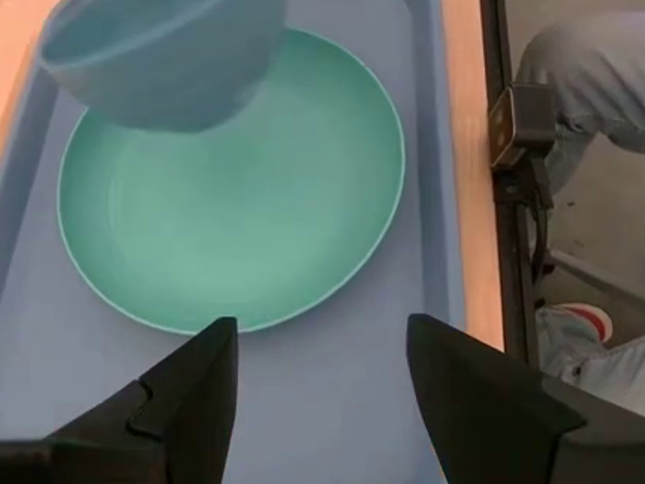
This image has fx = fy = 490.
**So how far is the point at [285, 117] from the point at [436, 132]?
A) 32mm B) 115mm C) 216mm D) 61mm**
B)

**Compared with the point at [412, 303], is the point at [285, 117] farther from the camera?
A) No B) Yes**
B)

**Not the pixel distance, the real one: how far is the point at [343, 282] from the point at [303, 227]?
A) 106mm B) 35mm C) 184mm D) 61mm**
D)

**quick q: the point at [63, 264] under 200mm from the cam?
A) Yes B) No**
B)

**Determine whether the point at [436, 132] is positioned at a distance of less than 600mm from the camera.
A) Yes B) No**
A)

